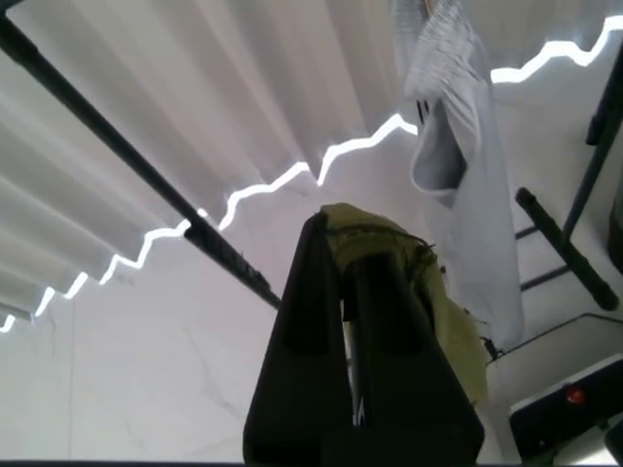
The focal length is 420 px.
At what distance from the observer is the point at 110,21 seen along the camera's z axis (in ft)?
3.199

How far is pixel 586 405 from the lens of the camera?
800 millimetres

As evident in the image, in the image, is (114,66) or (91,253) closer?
(114,66)

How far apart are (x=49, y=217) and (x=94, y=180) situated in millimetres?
194

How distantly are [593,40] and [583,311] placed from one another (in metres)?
0.987

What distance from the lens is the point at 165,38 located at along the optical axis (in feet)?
3.445

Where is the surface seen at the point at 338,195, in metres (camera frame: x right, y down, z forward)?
(0.095, -0.136, 1.518)

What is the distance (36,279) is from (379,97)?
1441 millimetres

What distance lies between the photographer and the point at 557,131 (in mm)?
1390

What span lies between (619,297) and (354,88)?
0.959m

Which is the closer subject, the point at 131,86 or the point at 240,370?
the point at 131,86

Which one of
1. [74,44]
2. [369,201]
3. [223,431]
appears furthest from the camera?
[369,201]

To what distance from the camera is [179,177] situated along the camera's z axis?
1423mm

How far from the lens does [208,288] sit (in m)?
1.489

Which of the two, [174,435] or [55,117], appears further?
[174,435]

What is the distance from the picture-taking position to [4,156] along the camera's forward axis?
1124 millimetres

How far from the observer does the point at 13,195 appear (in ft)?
4.015

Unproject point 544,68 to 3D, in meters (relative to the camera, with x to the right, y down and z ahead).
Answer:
(0.823, -0.585, 1.500)

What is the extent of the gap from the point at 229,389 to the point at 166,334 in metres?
0.323

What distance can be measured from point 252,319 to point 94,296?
27.60 inches

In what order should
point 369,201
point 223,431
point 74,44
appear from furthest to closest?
point 369,201 > point 223,431 > point 74,44

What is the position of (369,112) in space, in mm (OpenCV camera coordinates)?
(203, -427, 1492)

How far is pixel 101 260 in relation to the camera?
1.598 m
